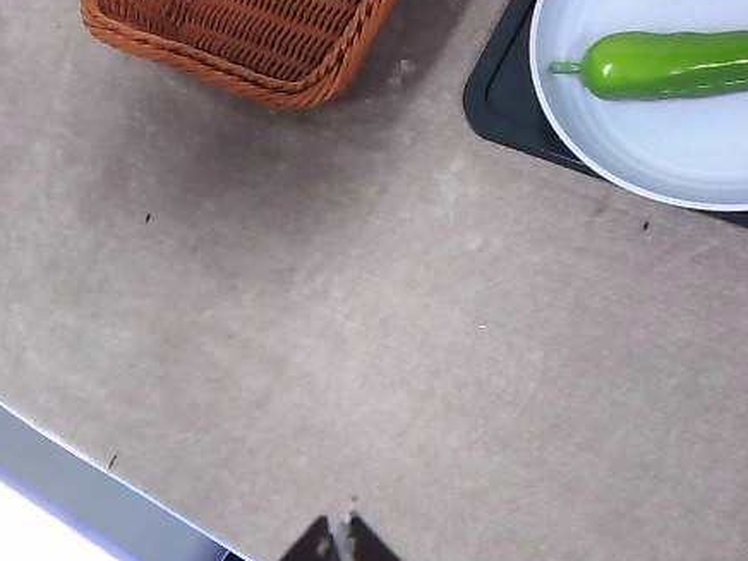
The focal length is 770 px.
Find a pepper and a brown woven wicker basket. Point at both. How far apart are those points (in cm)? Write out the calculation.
Pepper: pixel (627, 64), depth ≈ 38.0 cm
Brown woven wicker basket: pixel (283, 42), depth ≈ 47.9 cm
Offset across the image ≈ 18.3 cm
Depth offset = 47.9 − 38.0 = 9.9 cm
Distance = √(offset across the image² + depth offset²) = √(18.3² + 9.9²) = 20.8 cm
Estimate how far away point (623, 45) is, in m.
0.380
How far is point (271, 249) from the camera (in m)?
0.466
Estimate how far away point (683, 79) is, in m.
0.377
